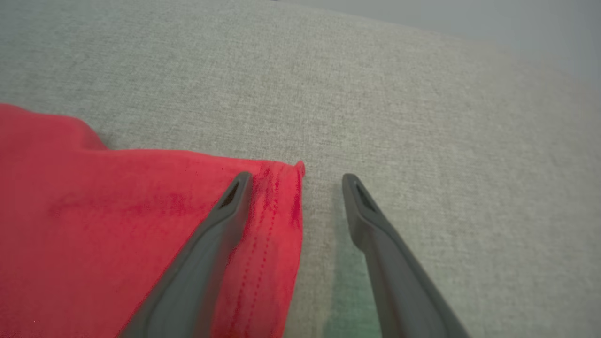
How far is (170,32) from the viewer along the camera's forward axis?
0.486 feet

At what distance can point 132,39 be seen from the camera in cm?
14.1

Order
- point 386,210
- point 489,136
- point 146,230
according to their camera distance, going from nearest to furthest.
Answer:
point 146,230 < point 386,210 < point 489,136

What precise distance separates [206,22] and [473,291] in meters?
0.221

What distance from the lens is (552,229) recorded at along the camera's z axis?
11.6 centimetres

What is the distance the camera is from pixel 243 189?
0.297ft

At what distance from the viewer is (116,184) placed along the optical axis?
0.295 ft

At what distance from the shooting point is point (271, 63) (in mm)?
145

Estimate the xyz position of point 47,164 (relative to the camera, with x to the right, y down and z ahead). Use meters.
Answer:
(-0.103, -0.001, 0.088)

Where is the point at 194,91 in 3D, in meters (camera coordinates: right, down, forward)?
(-0.057, -0.041, 0.125)

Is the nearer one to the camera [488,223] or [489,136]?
[488,223]

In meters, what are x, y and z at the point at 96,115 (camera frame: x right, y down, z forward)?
(-0.101, -0.025, 0.110)

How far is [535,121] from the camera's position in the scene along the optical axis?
0.156 m

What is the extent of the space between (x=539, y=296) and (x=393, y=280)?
0.100 meters

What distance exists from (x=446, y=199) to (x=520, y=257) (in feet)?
0.145

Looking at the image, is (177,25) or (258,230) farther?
(177,25)

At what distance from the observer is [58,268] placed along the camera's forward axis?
0.254 feet

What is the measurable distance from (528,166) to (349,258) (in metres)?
0.132

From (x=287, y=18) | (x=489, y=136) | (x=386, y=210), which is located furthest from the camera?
(x=287, y=18)

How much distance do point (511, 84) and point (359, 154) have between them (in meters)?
0.159

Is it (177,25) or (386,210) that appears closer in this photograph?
(386,210)

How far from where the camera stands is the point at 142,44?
13.9 centimetres
